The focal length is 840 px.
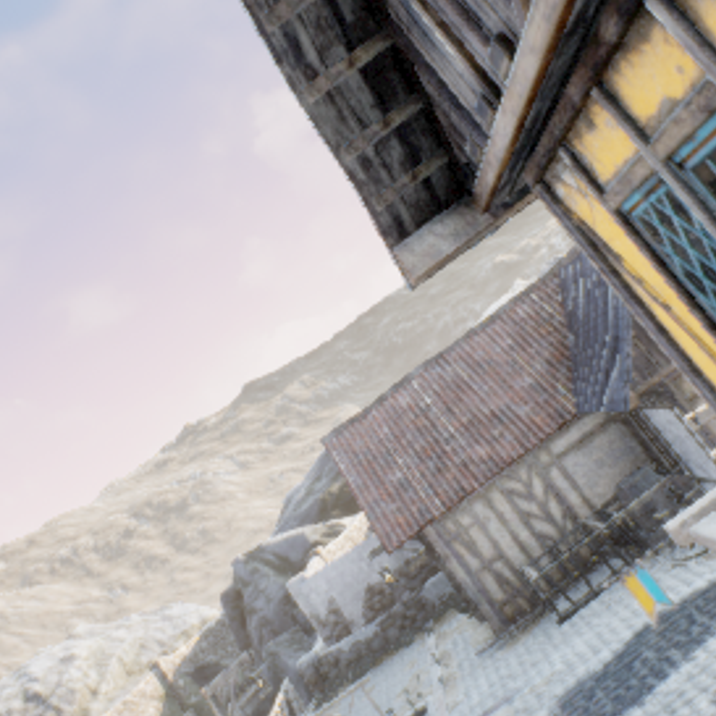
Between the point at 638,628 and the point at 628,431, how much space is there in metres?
5.75

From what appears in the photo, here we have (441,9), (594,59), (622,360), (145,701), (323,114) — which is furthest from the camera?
(145,701)

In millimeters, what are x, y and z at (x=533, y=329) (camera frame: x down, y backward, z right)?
(-812, -21820, 4473)

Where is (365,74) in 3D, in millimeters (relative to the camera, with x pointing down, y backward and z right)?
(-1637, -4733, 38)

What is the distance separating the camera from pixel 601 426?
19.6m

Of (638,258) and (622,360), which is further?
(622,360)

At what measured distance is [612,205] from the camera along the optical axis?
168 inches

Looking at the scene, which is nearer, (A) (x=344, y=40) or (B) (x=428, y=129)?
(A) (x=344, y=40)

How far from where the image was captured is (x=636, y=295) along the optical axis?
4.91 meters

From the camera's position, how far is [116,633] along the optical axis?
45.2 metres

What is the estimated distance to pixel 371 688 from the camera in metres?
23.0

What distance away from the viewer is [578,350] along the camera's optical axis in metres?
19.7

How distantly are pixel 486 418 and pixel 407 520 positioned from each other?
3.16m

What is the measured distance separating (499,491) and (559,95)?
16.5 m

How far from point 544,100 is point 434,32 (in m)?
0.76

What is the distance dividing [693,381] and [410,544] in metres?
21.5

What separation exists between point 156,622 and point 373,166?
45.0 m

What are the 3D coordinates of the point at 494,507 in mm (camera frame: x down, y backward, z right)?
(3344, -19562, 3065)

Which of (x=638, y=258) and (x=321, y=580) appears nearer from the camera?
(x=638, y=258)

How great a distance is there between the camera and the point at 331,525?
36860 millimetres

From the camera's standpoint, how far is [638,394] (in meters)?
15.6

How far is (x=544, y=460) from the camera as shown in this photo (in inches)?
773

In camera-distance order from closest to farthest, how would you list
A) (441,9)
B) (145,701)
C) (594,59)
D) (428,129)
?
(594,59) < (441,9) < (428,129) < (145,701)
